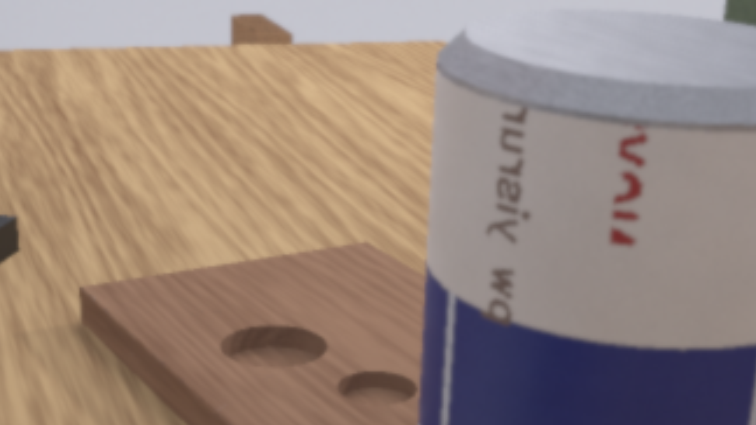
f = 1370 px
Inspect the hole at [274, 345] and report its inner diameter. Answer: 2.9 centimetres
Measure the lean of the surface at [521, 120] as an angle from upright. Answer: 0°
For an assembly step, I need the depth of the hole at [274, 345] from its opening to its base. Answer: 0.7 centimetres
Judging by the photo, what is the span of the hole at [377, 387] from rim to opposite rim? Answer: 2.0 centimetres
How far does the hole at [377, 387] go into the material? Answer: 0.5 centimetres
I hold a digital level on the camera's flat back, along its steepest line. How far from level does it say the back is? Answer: 72°
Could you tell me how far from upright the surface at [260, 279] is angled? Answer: 90°
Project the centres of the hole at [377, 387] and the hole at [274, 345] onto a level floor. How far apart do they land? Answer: 3.7 centimetres
